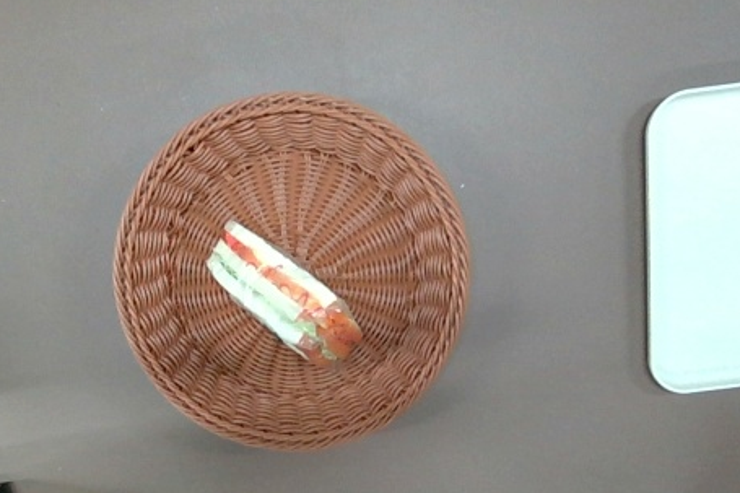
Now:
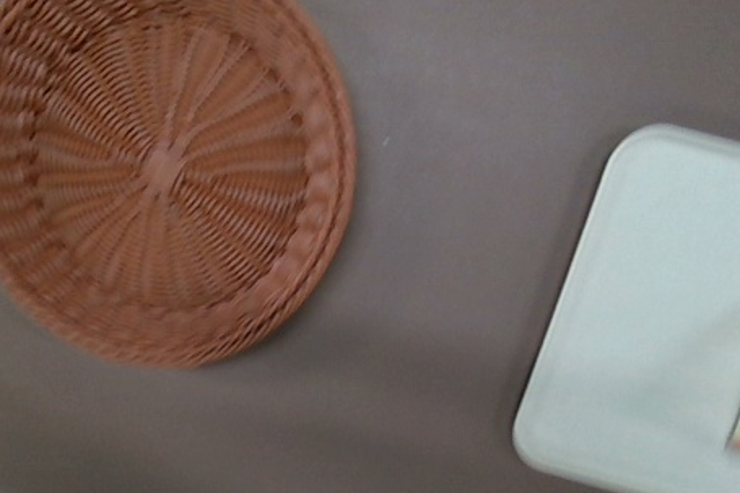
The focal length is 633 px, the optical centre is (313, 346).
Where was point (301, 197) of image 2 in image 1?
[414, 254]
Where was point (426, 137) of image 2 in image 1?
[494, 169]
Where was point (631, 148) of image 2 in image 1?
[660, 115]
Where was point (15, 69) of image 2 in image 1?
[149, 246]
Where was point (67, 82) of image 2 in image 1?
[187, 239]
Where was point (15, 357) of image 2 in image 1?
[210, 480]
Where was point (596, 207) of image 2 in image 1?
[649, 170]
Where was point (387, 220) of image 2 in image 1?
[486, 245]
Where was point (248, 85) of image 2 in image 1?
[338, 184]
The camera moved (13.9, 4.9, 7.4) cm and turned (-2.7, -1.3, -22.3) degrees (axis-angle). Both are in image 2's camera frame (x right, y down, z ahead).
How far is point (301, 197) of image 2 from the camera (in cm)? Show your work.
Same point in image 1: (414, 254)
Lens distortion: small
Without the rotation = (414, 254) rotated by (2.7, 1.3, 22.3) degrees = (463, 272)
Parallax in x = 463 - 301 = 162 px
Pixels from centre = 463 - 313 = 150 px
Depth = (focal length * move right - pixels from centre * move ahead) / parallax = (633 * 13.9 - 150 * 7.4) / 162 = (8798.7 - 1110) / 162 = 7688.7 / 162 = 47.5 cm
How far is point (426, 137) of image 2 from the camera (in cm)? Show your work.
Same point in image 1: (494, 169)
Lens distortion: small
Without the rotation = (494, 169) rotated by (2.7, 1.3, 22.3) degrees = (572, 223)
Parallax in x = 572 - 426 = 146 px
Pixels from centre = 572 - 313 = 259 px
Depth = (focal length * move right - pixels from centre * move ahead) / parallax = (633 * 13.9 - 259 * 7.4) / 146 = (8798.7 - 1916.6) / 146 = 6882.1 / 146 = 47.1 cm
